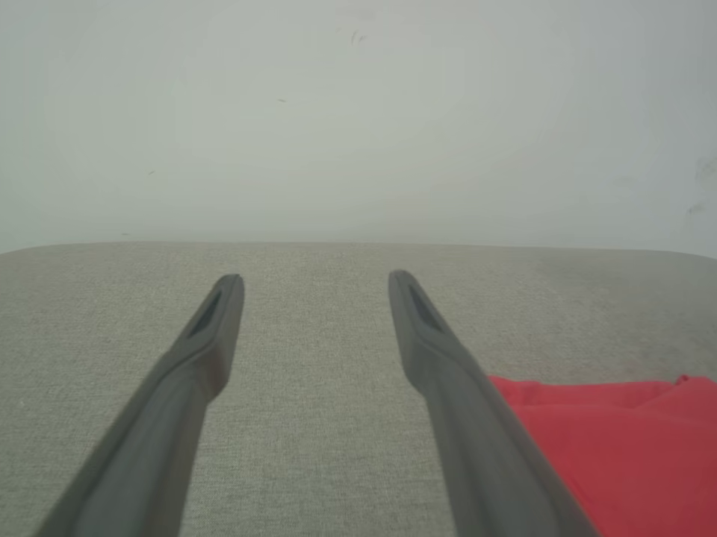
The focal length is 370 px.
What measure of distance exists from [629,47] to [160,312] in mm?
783

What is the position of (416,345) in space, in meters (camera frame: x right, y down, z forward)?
(0.013, 0.017, 0.083)

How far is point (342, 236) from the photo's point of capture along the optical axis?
0.687m

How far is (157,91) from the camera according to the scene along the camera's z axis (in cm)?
51.5

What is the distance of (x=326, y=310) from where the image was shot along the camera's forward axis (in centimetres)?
35.3

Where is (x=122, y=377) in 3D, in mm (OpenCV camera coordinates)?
(-174, 81, 262)

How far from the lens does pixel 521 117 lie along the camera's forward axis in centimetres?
62.3

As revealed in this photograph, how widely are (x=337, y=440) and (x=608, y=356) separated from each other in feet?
0.838

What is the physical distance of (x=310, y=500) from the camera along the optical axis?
8.16 inches

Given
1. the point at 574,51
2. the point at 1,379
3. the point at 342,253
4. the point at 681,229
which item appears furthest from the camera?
the point at 681,229

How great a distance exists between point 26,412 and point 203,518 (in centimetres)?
14.9

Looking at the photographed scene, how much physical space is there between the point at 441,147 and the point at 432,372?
60.8 centimetres

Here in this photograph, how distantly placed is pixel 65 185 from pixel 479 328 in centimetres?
65.8

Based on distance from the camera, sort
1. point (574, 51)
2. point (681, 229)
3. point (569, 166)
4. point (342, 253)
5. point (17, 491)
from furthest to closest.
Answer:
1. point (681, 229)
2. point (569, 166)
3. point (574, 51)
4. point (342, 253)
5. point (17, 491)

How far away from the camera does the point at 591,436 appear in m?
0.231

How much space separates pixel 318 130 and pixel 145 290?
365mm

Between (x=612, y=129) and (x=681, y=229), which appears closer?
(x=612, y=129)

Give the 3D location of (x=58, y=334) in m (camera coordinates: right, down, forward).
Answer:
(-0.253, 0.056, 0.292)

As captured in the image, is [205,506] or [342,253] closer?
[205,506]

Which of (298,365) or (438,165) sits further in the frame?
(438,165)

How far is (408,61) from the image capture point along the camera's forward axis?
0.551 m

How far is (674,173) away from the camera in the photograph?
2.391 ft

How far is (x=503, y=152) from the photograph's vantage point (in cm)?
65.1
